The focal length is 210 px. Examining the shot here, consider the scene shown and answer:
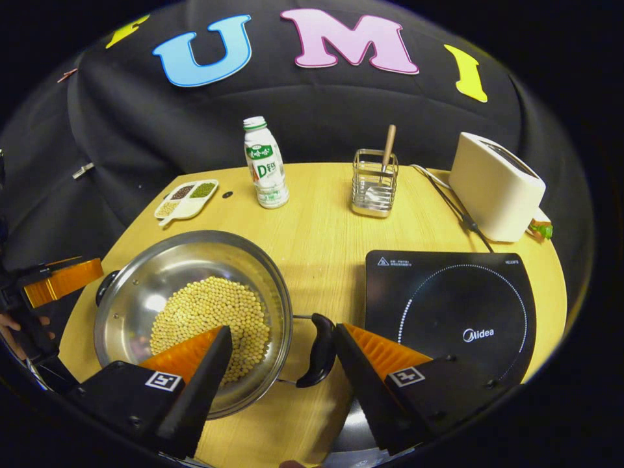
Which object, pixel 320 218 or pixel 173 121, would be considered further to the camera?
pixel 173 121

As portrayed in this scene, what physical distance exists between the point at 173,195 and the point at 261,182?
1.022ft

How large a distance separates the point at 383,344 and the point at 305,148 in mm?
659

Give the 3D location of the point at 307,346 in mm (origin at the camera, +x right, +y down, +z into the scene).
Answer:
(-1, 146, 206)

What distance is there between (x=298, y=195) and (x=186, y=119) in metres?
0.519

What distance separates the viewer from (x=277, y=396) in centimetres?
15.7

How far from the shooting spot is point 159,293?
0.730ft

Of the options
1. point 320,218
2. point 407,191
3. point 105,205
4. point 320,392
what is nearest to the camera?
point 320,392

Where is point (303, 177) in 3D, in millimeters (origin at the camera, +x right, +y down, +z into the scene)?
(-19, -161, 502)

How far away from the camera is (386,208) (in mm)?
351

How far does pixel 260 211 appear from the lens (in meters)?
0.412

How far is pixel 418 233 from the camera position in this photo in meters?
0.334

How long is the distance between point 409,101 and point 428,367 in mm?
724

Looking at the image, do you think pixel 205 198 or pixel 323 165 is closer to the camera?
pixel 205 198

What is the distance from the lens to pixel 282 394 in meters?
0.160

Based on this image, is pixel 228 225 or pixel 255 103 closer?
pixel 228 225

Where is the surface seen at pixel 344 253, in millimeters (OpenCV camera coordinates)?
(50, 34, 316)

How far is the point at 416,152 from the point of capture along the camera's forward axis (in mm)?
610

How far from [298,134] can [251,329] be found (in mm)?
622

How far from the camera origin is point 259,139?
31.1 centimetres

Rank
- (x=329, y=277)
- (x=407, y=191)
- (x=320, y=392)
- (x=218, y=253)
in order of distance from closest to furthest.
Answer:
(x=320, y=392) → (x=218, y=253) → (x=329, y=277) → (x=407, y=191)

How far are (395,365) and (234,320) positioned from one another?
19.1 centimetres

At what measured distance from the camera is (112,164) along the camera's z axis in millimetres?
484
